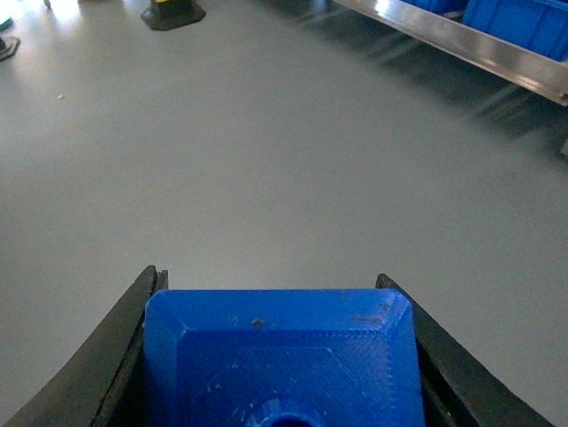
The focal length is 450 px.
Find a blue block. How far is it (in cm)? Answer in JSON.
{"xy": [238, 357], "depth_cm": 6.7}
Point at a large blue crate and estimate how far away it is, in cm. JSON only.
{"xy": [525, 6], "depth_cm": 131.5}
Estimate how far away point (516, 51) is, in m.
1.35
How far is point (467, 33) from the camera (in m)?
1.46
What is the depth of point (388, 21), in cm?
172.9
